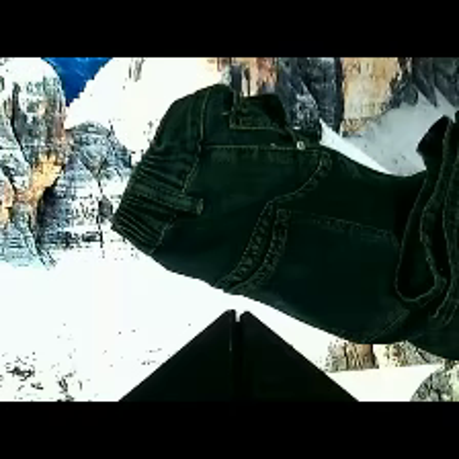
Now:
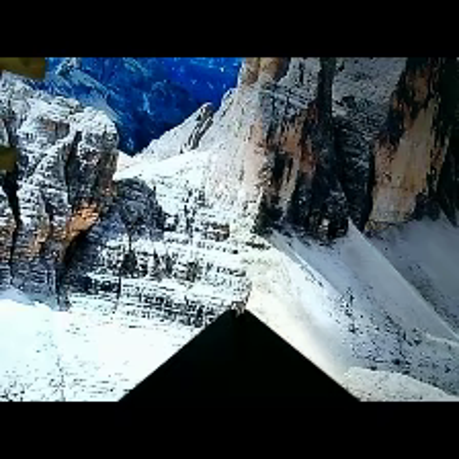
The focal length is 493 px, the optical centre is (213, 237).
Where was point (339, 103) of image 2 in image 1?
out of view
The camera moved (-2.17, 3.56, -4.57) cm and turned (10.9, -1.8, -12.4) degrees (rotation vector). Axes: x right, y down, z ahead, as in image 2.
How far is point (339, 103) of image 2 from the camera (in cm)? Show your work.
Match in image 1: out of view, so can't triangulate
Estimated depth ≈ 54.8 cm
